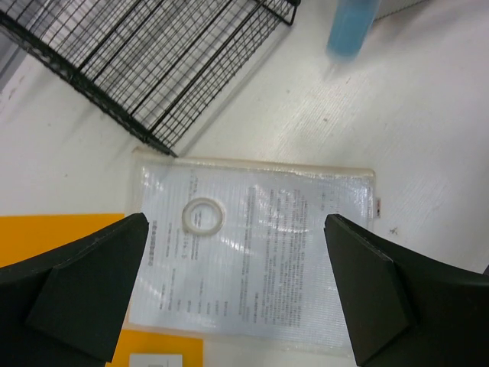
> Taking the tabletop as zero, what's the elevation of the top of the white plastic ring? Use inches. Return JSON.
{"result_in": 0.7}
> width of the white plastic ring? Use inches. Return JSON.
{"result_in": 2.1}
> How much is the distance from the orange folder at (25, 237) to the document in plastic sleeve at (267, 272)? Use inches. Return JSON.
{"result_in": 13.5}
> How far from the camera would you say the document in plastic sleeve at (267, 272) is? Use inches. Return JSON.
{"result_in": 15.1}
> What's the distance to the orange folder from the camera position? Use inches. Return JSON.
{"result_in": 16.4}
